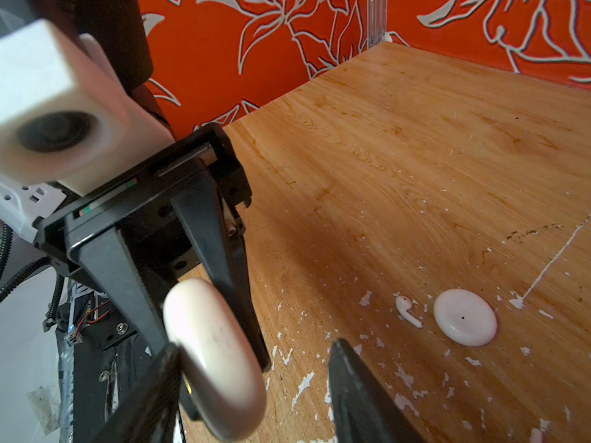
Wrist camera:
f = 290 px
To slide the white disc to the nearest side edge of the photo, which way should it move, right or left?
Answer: right
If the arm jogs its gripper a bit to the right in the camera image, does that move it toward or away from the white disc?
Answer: toward
